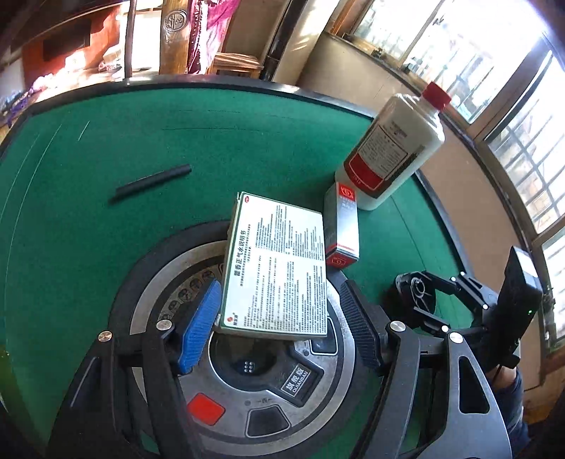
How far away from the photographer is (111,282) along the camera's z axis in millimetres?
135

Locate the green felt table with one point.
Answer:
(88, 247)

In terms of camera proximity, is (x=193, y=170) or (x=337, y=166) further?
(x=337, y=166)

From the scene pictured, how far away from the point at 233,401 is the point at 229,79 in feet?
1.549

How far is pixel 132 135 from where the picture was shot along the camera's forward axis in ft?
0.694

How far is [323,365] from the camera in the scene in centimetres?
16.0

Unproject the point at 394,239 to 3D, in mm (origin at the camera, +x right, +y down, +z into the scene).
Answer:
(159, 13, 271)

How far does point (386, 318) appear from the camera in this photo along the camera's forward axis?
0.078 meters

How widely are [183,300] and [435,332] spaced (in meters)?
0.239

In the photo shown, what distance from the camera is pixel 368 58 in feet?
3.306

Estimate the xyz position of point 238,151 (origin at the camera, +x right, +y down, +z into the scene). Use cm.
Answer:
(-5.1, -9.8, 25.2)

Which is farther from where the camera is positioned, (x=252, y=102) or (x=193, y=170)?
(x=252, y=102)

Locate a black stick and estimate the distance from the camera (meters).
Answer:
(152, 182), 0.185 meters

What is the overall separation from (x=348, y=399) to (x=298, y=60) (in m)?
1.873

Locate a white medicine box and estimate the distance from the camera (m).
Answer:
(275, 268), 0.141 m

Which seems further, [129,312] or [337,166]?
[337,166]

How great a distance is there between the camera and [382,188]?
23.4 centimetres

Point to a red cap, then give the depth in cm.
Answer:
(436, 96), 14.6 cm

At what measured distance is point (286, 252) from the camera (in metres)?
0.150

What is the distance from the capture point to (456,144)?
0.744 metres

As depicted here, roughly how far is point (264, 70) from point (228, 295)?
180.0cm
